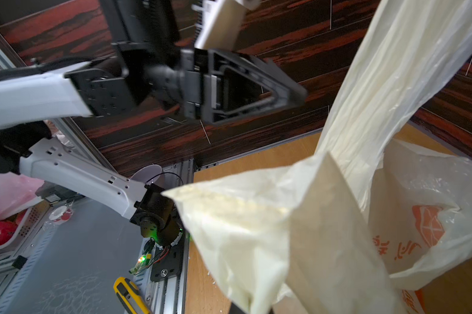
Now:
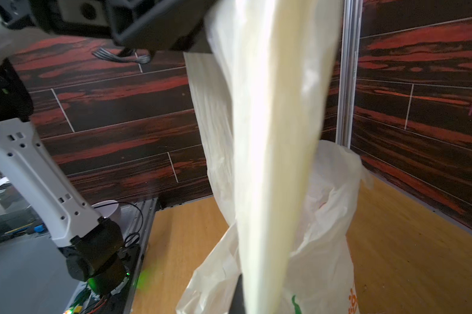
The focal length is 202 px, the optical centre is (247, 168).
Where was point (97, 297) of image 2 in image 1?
[160, 248]
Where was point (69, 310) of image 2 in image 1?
[143, 257]
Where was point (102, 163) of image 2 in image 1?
[141, 131]
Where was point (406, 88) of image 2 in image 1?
out of view
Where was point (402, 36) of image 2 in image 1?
out of view
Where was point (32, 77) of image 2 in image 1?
[65, 53]
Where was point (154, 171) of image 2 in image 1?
[187, 135]
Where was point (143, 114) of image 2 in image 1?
hidden
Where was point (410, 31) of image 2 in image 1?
out of view
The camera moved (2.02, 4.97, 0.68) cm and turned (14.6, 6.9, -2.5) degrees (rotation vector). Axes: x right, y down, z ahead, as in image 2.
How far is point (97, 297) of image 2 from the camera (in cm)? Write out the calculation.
In image 1: (160, 248)
Lens distortion: small, but non-square pixels can throw off triangulation
Depth by eye ≈ 40.3 cm
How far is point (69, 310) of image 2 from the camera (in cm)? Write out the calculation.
In image 1: (143, 257)
Lens distortion: small, but non-square pixels can throw off triangulation
Depth by eye ≈ 38.3 cm
